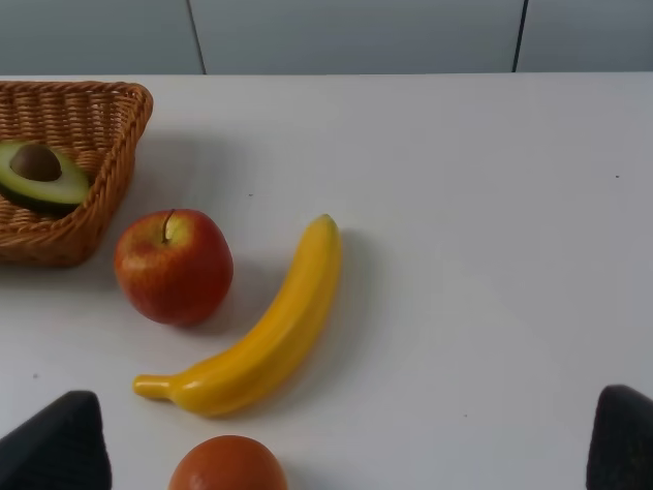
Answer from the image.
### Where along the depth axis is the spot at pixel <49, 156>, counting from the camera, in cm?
48.8

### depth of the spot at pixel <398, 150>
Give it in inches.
22.5

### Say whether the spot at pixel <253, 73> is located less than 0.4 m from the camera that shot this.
no

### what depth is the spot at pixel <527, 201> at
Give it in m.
0.518

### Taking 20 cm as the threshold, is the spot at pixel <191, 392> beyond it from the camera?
yes

